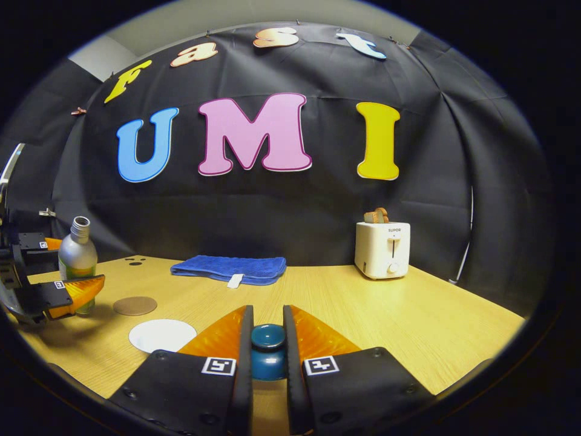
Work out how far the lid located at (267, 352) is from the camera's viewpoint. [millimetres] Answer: approximately 85 millimetres
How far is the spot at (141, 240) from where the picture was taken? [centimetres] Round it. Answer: approximately 65 centimetres
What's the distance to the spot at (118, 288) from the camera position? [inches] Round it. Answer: approximately 13 inches
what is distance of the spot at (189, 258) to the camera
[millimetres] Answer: approximately 680 millimetres
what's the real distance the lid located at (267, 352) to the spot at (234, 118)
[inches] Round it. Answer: approximately 27 inches
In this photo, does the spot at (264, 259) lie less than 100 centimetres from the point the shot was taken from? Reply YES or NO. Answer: YES
